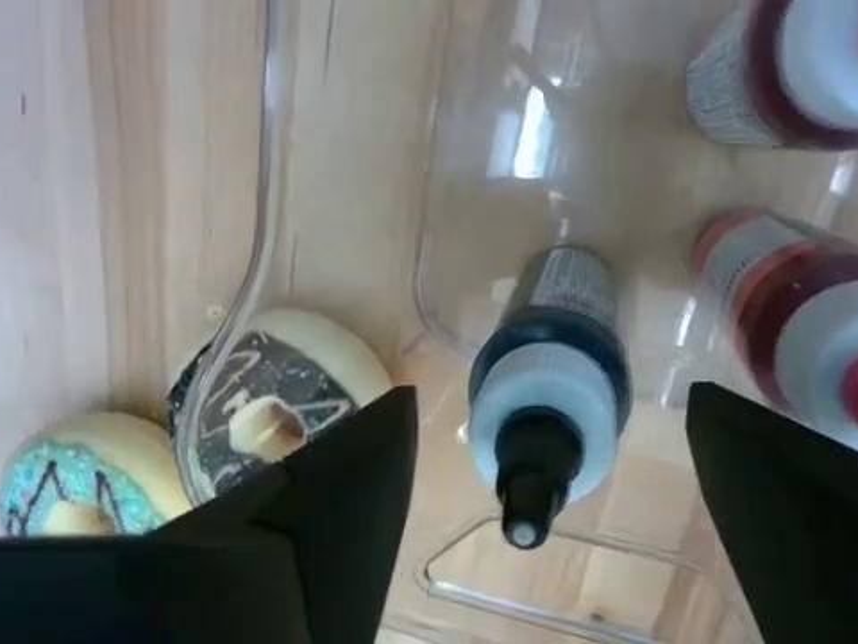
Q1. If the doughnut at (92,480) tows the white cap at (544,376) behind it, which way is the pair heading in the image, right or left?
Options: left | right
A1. left

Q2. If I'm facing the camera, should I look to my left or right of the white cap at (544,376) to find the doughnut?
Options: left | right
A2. right

